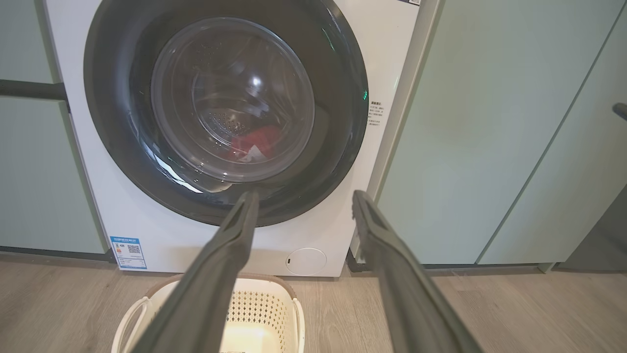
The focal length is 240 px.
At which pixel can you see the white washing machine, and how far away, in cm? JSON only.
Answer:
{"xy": [147, 231], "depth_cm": 56.0}

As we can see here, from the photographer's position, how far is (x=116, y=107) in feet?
1.329

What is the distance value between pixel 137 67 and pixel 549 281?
4.575 ft

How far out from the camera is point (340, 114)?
0.434 meters

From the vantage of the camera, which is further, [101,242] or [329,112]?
[101,242]

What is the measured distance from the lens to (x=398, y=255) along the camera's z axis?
0.228 feet

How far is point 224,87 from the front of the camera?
44.6 cm

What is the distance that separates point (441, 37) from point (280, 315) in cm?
64.3

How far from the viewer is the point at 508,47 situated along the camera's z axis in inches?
17.74

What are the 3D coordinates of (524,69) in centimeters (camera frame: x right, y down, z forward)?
(43.8, -20.7, 47.6)

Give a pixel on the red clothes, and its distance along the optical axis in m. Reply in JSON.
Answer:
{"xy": [256, 140], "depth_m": 0.497}

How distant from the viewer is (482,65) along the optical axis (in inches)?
18.08

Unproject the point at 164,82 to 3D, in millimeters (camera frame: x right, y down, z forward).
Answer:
(-264, -158, 428)

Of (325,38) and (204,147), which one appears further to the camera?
(204,147)

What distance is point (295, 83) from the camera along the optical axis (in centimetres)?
42.8

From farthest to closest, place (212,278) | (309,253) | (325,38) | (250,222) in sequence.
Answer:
(309,253)
(325,38)
(250,222)
(212,278)

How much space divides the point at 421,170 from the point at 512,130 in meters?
0.230

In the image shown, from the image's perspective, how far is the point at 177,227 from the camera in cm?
56.3

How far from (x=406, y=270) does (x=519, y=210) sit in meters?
0.840
